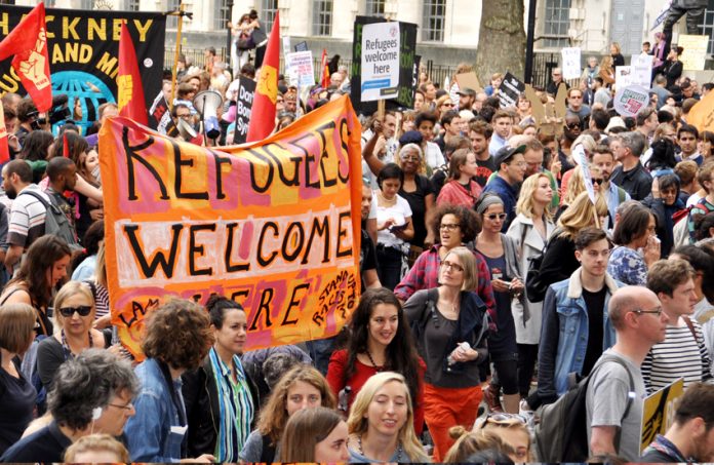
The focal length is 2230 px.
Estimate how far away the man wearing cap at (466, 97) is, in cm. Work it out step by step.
Edge pixels: (466, 88), (466, 109)
True size: about 28.4 cm
Apparent size = 109 - 88 = 21 px
Distance = focal length * true size / apparent size = 2230 * 28.4 / 21 = 3015.8 cm
